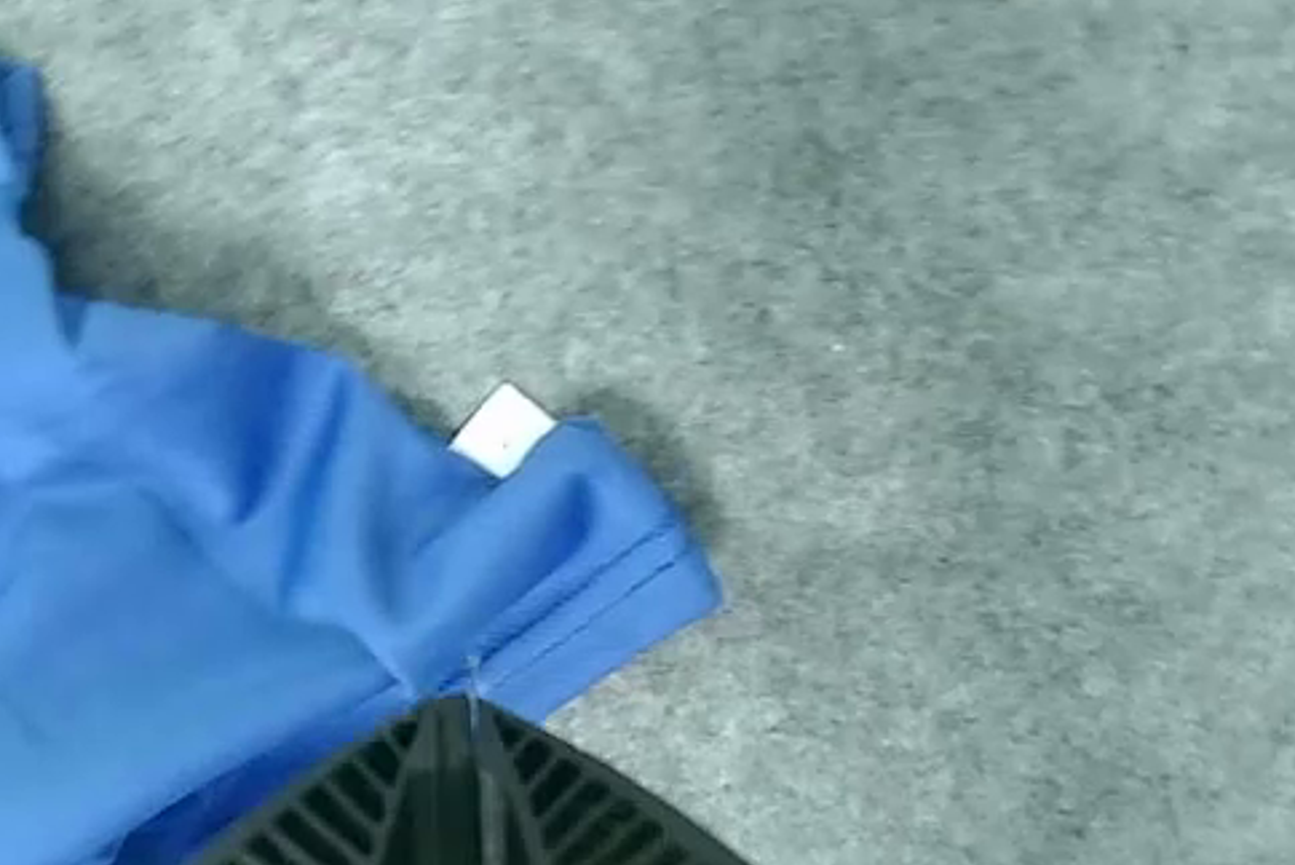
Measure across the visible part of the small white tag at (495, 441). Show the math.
Physical size ≈ 1.6 cm
Edge pixels: (477, 464), (530, 400)
Size in the image = √((530 - 477)² + (464 - 400)²) = 83 px
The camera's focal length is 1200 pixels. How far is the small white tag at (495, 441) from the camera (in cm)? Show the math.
Depth = focal length · physical size / size in the image = 1200 · 1.6 / 83 = 23.1 cm
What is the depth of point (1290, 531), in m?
0.231
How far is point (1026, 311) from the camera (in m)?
0.226
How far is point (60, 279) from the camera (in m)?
0.233
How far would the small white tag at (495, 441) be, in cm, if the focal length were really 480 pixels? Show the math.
Depth = focal length · physical size / size in the image = 480 · 1.6 / 83 = 9.3 cm
